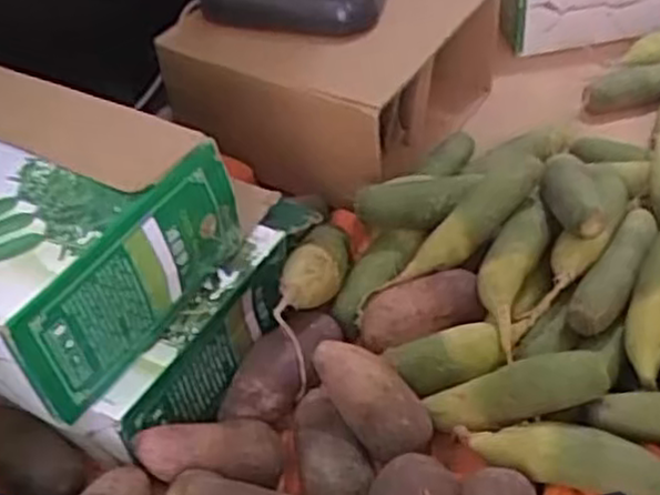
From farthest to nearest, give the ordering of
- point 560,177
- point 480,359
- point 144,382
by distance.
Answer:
1. point 560,177
2. point 480,359
3. point 144,382

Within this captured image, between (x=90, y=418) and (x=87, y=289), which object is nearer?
(x=87, y=289)

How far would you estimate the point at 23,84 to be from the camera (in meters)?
0.867

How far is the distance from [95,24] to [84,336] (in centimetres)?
68.1

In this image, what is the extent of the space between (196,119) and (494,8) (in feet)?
1.516

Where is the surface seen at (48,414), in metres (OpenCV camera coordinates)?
(-0.247, 0.147, 0.716)

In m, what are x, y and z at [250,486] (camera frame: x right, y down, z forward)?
(-0.075, 0.223, 0.751)

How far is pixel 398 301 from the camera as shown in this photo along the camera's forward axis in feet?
2.978

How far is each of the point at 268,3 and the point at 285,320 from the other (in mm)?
515

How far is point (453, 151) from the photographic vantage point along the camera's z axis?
3.728 feet

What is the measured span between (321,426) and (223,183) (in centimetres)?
26.0

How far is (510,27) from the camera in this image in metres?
1.373

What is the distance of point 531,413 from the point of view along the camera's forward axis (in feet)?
2.585

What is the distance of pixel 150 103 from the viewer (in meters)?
1.258

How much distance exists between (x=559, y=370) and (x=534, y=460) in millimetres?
89

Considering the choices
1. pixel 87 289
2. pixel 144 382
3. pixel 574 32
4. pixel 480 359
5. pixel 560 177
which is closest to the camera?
pixel 87 289

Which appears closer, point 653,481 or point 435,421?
point 653,481

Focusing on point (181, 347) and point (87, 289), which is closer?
point (87, 289)

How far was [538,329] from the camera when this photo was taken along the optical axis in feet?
2.835

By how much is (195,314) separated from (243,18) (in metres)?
0.530

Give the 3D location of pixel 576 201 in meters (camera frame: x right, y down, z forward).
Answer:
(0.269, -0.049, 0.900)

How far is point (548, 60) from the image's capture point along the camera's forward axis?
1.407 meters

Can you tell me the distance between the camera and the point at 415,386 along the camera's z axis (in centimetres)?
84.0
